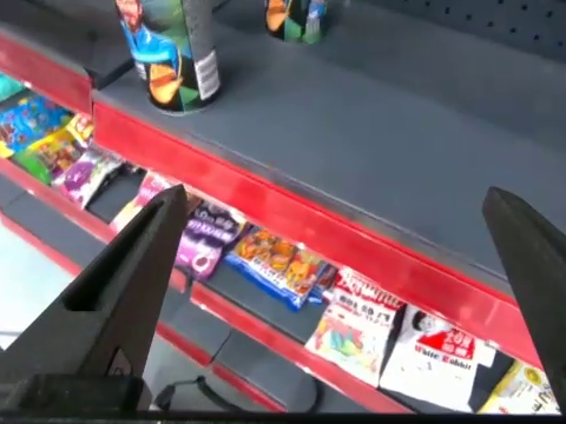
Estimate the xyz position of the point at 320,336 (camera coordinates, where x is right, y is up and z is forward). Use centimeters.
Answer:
(6.0, -20.1, 62.0)

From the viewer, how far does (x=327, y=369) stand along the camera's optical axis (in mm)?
608

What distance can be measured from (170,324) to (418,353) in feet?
2.282

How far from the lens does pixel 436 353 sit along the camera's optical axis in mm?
577

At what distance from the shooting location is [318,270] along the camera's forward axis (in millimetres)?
665

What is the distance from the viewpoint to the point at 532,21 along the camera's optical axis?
0.383 meters

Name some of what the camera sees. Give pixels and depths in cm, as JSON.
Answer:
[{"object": "red shelf lip", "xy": [308, 223], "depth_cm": 27.8}]

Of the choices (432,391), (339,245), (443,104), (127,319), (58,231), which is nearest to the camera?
(127,319)

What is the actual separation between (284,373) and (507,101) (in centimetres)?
83.1

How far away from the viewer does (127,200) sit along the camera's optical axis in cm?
79.6

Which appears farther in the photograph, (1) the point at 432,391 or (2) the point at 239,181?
(1) the point at 432,391

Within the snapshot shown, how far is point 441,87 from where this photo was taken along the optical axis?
14.03 inches

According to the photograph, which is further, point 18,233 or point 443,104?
point 18,233

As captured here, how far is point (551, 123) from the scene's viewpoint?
32.8 cm

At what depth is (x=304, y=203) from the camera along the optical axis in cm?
27.6

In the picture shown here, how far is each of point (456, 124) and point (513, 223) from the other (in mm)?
251

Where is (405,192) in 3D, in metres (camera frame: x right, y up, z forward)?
(0.089, 0.014, 0.277)

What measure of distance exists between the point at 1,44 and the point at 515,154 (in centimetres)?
49.9
